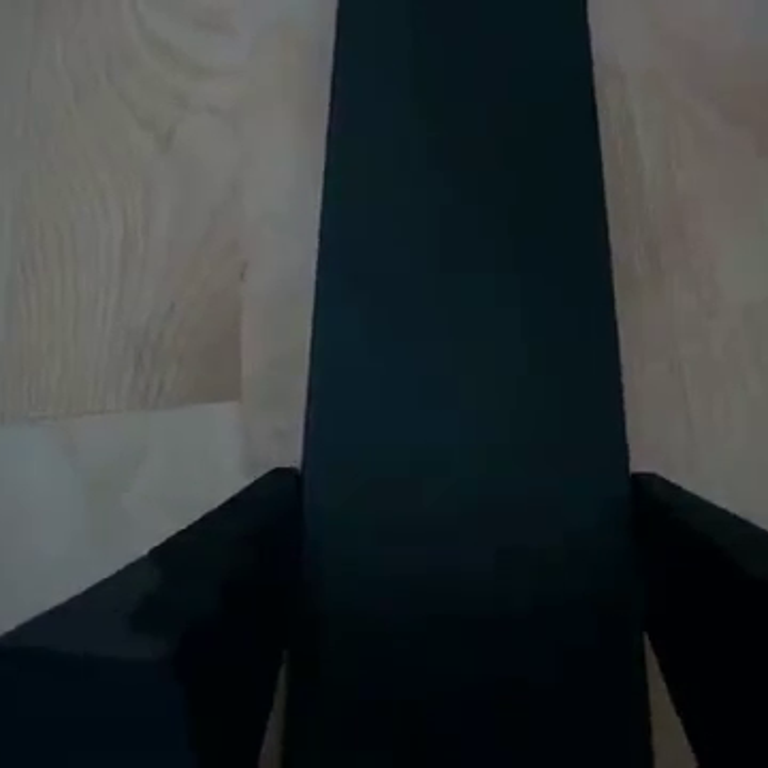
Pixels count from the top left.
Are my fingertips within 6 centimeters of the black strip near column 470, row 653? Yes.
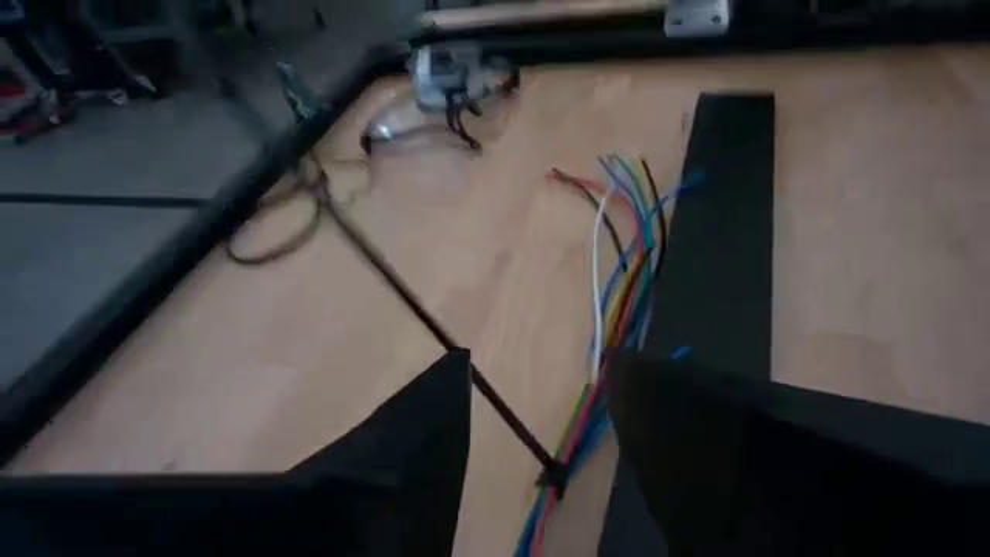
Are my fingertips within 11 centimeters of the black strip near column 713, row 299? No.
